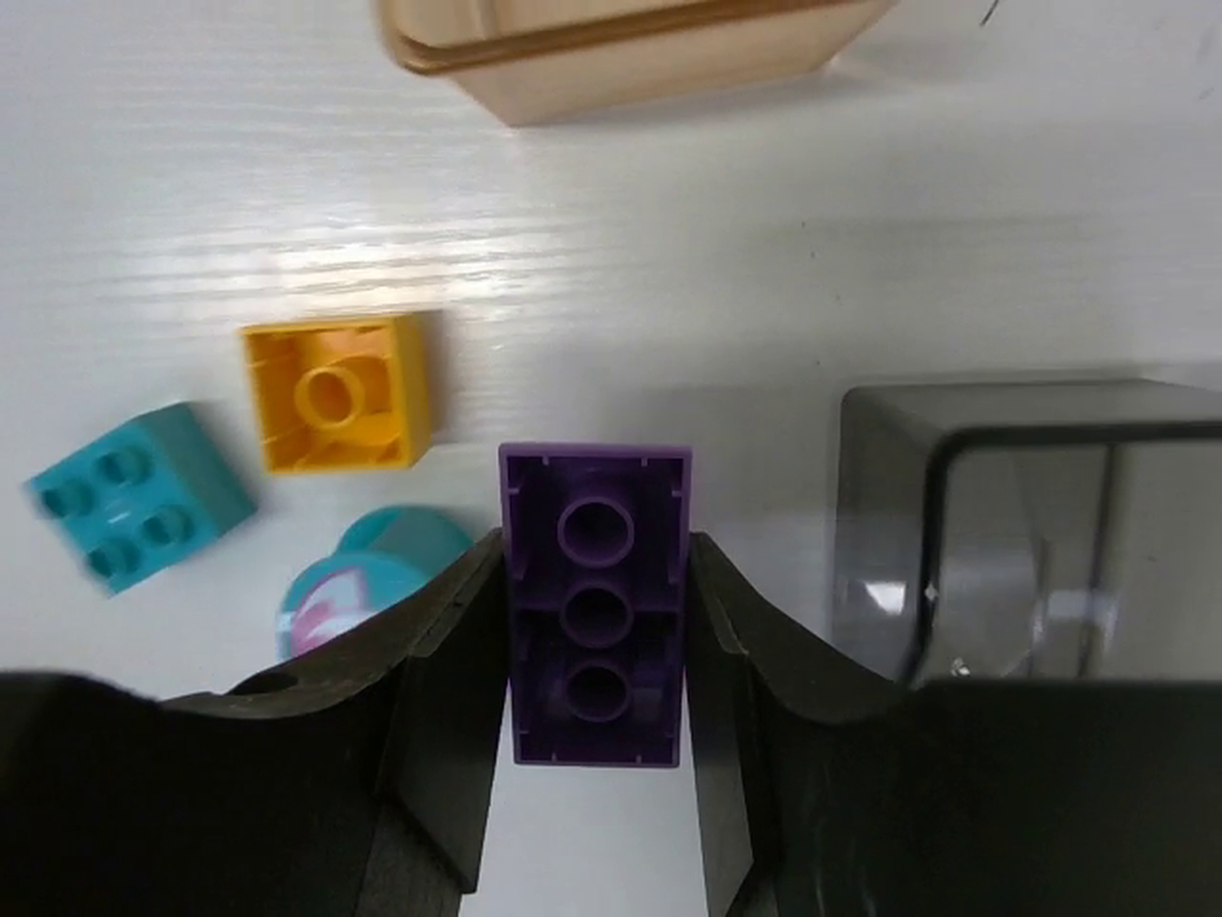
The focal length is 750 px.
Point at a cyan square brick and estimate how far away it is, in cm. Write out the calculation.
Position in the image: (149, 491)
Opposite edges: (105, 437), (180, 561)
Size in the image = √((180 - 105)² + (561 - 437)²) = 145 px
Physical size ≈ 3.1 cm
Distance from the camera = focal length × physical size / size in the image = 750 × 3.1 / 145 = 16.0 cm
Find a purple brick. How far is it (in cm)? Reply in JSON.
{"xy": [596, 514], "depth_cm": 13.4}
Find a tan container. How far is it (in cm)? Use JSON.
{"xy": [537, 62], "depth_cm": 10.5}
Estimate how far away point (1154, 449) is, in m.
0.179
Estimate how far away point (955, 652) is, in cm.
19.3
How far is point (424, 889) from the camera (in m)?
0.083
